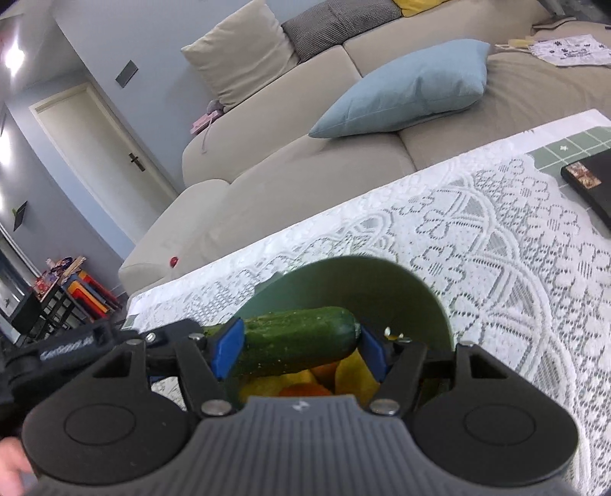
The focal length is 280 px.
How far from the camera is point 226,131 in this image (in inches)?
46.95

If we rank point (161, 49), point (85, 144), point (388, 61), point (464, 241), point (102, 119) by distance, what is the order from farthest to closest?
1. point (102, 119)
2. point (85, 144)
3. point (161, 49)
4. point (388, 61)
5. point (464, 241)

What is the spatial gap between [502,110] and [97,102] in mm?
3460

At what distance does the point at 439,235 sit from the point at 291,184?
1.430 feet

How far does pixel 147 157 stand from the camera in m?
2.648

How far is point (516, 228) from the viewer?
0.229 m

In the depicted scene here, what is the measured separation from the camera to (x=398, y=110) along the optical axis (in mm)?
520

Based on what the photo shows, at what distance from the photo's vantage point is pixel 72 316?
293.9 centimetres

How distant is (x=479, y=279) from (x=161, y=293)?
0.701 metres

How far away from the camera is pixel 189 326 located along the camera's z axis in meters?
0.171

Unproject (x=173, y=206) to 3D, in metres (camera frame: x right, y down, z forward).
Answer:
(-0.555, -0.220, 1.153)

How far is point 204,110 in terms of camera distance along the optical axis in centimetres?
130.8

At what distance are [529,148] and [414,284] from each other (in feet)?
1.087

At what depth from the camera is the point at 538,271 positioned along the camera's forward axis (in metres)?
0.184

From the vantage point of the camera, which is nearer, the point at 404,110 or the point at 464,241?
the point at 464,241

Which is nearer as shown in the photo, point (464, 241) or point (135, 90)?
point (464, 241)

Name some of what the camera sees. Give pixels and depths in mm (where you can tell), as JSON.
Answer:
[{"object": "black box", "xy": [588, 183]}, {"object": "green bowl", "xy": [344, 281], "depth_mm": 228}, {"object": "cucumber", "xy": [294, 339], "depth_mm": 132}]

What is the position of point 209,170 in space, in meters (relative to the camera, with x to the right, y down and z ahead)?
(-0.440, -0.418, 1.291)
